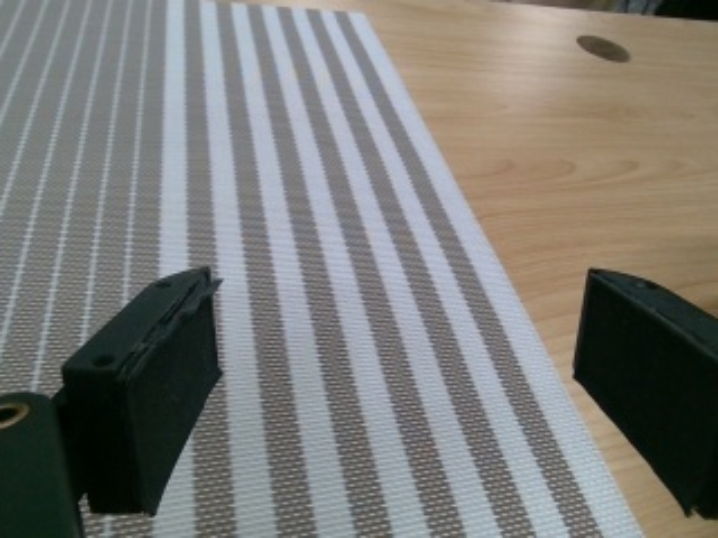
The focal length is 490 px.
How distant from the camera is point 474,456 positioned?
16.7cm

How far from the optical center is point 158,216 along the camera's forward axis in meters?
0.213

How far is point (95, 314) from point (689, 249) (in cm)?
29.1

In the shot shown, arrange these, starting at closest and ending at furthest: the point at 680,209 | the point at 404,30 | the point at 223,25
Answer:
the point at 680,209, the point at 223,25, the point at 404,30

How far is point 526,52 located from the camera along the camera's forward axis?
397mm

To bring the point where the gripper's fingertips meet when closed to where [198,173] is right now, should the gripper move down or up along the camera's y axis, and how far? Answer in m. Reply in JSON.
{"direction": "up", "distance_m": 0.054}

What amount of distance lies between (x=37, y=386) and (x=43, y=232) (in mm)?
71

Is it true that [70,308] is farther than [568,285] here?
No

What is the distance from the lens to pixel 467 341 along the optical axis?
198 mm

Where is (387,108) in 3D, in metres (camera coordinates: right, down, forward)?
(0.017, -0.100, 0.304)

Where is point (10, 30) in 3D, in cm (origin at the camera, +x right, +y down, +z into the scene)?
(-20.9, -14.3, 28.7)

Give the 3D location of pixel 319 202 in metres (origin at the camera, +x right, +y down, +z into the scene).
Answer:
(-0.019, -0.032, 0.236)

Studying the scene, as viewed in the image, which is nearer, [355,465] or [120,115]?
[355,465]

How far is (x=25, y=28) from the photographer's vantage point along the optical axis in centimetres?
29.1

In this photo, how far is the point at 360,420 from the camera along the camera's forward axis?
0.552 ft

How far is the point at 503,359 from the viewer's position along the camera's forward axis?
0.641 ft

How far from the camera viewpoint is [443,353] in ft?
0.633

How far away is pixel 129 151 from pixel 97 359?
200mm

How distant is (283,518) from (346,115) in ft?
0.729

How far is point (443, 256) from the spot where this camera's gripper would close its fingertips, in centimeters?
11.9

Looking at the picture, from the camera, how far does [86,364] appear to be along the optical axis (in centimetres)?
6.4

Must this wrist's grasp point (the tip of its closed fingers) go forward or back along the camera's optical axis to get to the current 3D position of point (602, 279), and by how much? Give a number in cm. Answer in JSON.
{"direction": "back", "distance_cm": 2.1}

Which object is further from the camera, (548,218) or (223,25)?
(223,25)

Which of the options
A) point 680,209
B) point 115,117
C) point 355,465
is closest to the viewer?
point 355,465

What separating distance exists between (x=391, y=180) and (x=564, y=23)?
1.062 ft

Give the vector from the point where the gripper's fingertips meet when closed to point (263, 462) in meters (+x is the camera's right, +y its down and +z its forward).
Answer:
(-0.039, 0.054, 0.040)

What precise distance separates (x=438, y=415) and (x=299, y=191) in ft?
0.411
